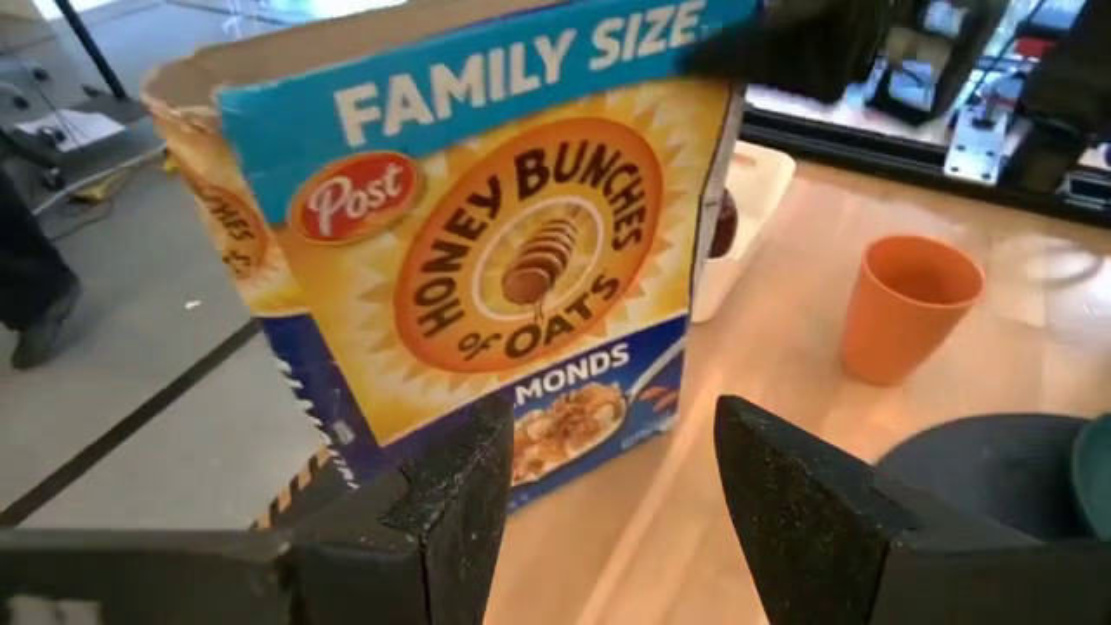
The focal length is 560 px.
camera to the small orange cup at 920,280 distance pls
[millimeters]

Around 432 millimeters

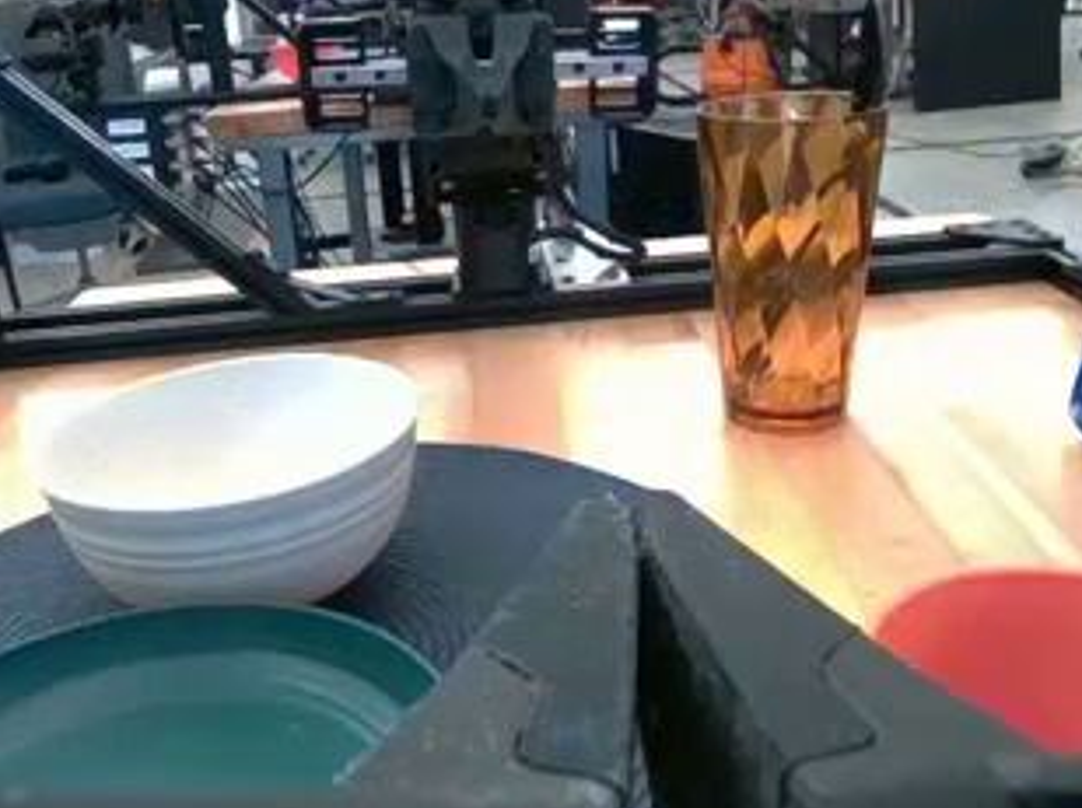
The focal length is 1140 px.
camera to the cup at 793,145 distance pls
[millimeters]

Around 511 millimeters

